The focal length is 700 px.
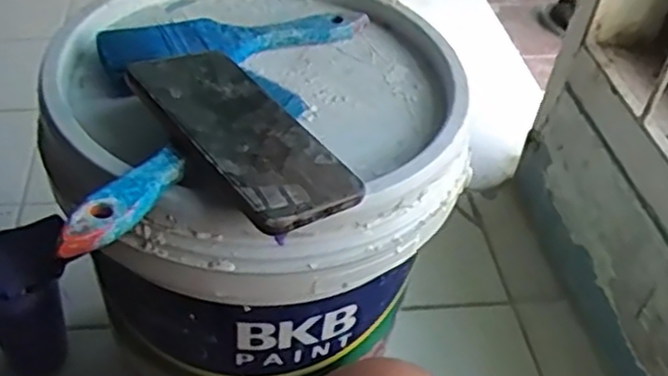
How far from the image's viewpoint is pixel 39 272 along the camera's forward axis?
24.21 inches

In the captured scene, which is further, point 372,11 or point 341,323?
point 372,11

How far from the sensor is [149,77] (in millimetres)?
441

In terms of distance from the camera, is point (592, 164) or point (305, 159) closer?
point (305, 159)

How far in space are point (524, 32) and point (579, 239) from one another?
2.366ft

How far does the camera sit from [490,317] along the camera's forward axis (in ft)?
2.683

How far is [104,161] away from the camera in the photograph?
0.419m

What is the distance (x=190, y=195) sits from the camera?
401 millimetres

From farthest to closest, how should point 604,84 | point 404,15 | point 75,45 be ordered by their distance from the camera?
point 604,84, point 404,15, point 75,45

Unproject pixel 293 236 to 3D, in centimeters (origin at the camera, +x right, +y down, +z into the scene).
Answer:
(-2.4, 2.8, 41.3)

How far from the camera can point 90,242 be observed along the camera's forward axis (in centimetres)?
34.4

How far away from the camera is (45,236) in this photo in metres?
0.647

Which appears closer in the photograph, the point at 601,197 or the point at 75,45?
the point at 75,45

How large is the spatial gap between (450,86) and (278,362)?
9.28 inches

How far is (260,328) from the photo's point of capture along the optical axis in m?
0.482

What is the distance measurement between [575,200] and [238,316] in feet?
1.714

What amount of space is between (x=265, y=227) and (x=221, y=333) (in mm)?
147

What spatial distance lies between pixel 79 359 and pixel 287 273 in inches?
17.89

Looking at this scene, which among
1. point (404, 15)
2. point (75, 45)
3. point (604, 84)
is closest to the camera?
point (75, 45)

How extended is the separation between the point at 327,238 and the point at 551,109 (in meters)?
0.558

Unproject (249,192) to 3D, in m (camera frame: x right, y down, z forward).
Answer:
(-0.046, 0.002, 0.376)

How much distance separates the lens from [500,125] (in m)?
1.354

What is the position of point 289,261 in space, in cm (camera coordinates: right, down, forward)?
(-2.7, 4.4, 42.1)
